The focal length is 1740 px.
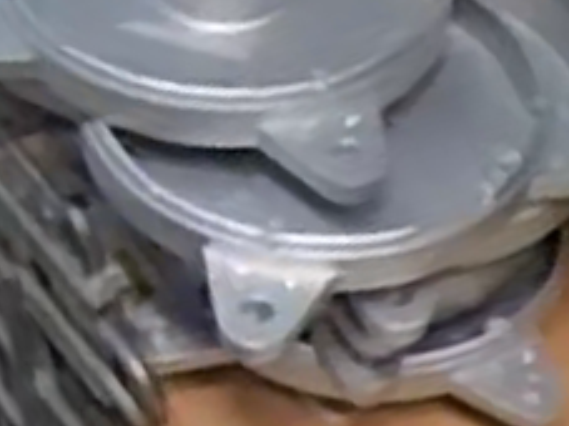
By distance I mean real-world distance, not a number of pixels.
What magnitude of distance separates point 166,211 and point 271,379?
0.11 meters

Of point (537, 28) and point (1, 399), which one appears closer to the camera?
point (537, 28)

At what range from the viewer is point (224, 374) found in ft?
1.91

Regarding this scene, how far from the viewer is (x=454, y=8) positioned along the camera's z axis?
22.33 inches

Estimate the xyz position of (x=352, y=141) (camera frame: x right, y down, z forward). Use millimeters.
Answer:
(19, -20, 501)

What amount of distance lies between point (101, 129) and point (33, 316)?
107mm

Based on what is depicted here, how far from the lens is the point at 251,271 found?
1.596ft

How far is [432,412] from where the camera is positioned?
593mm

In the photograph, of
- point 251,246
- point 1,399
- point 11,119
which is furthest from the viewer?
point 1,399

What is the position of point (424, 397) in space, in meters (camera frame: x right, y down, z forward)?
(0.046, 0.061, 0.578)

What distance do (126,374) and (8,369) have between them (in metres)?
0.14

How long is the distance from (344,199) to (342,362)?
0.07 meters

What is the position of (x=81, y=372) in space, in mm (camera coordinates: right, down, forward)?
(-66, 52, 564)

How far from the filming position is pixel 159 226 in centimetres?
49.7

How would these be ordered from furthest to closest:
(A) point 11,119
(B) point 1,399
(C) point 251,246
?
(B) point 1,399
(A) point 11,119
(C) point 251,246

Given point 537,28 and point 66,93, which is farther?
point 537,28

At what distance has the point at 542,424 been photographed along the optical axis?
0.59m

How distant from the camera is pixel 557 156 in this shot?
52.7 centimetres

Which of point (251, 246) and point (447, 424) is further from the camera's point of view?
point (447, 424)

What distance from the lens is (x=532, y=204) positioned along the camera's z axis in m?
0.53

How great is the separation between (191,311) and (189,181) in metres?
0.07

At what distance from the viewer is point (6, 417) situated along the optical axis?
2.246 ft

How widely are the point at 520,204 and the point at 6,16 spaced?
0.534 ft
